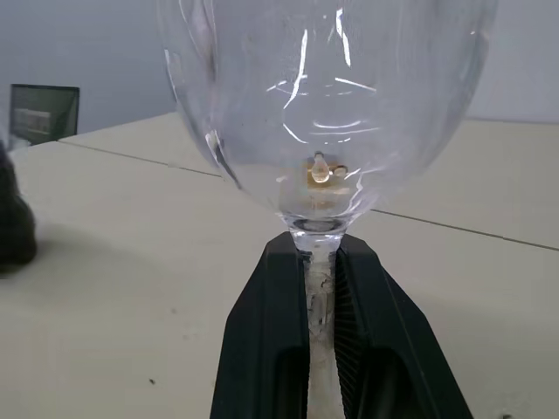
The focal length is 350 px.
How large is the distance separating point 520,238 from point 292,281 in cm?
21.6

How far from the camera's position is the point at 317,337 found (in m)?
0.077

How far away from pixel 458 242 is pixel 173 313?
180 mm

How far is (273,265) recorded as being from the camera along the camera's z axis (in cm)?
7.7

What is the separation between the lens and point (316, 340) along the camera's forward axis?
0.253ft

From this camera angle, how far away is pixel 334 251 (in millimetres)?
80

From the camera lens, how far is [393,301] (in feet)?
0.220

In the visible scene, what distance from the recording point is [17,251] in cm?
21.9

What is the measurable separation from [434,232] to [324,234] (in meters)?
0.184

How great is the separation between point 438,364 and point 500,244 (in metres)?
0.196

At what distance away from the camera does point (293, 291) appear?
0.069 metres

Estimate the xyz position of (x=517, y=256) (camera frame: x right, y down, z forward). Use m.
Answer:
(0.146, 0.029, 0.205)

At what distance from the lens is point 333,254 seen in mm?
80

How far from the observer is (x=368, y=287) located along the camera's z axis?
70 millimetres

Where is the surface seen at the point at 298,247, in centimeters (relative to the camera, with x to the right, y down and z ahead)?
(0.6, 0.9, 8.2)

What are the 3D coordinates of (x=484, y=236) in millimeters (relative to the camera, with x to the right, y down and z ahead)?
(138, 20, 226)

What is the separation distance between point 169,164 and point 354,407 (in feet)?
1.278
